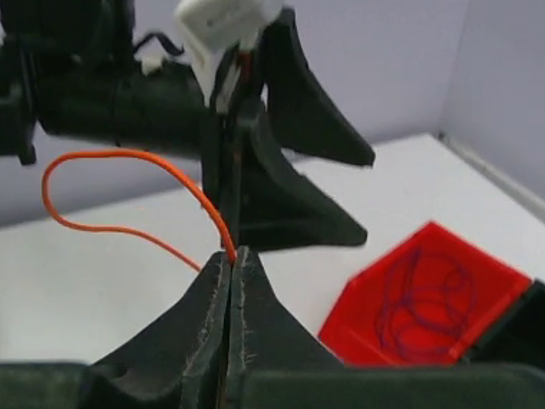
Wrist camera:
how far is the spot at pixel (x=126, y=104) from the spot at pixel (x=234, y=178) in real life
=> roughly 7.8 centimeters
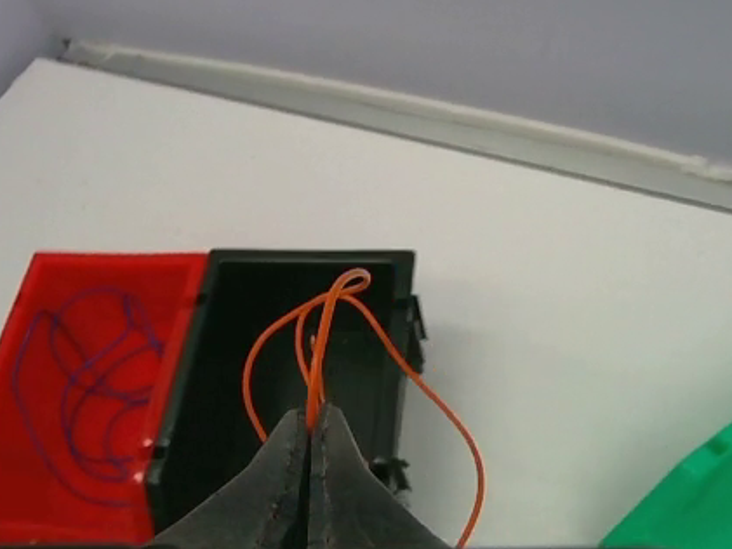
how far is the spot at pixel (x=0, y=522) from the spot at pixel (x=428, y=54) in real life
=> roughly 41.4 centimeters
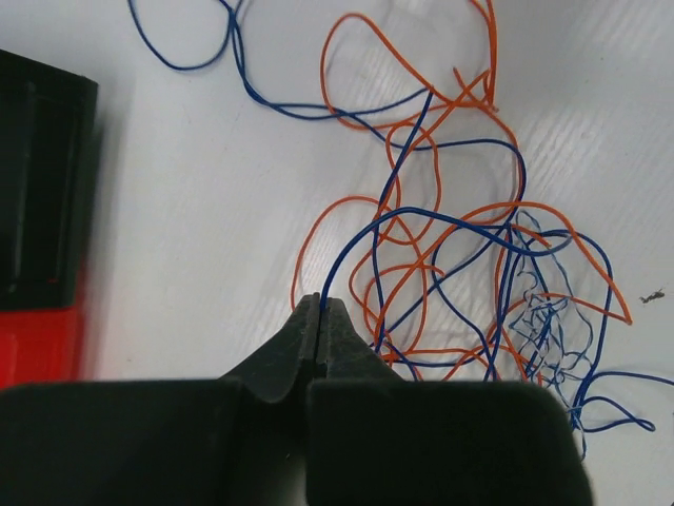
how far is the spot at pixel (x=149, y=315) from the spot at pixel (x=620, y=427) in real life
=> roughly 27.9 centimeters
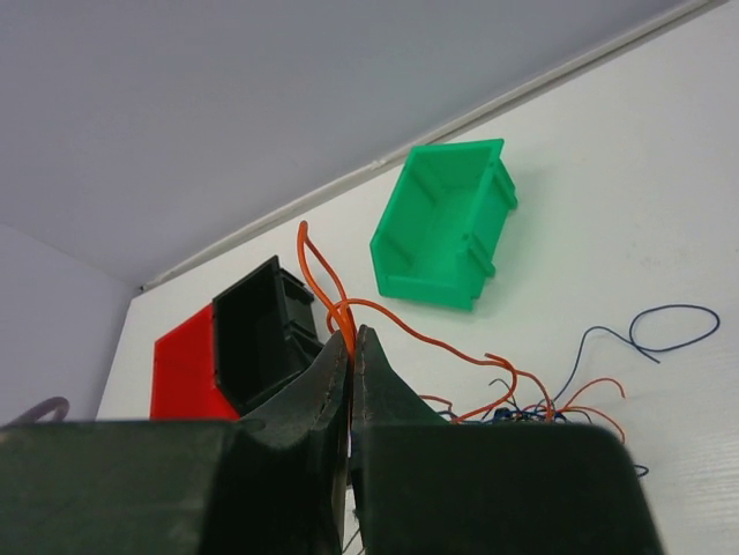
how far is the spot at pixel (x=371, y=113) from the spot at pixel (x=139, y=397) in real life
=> roughly 59.8 centimeters
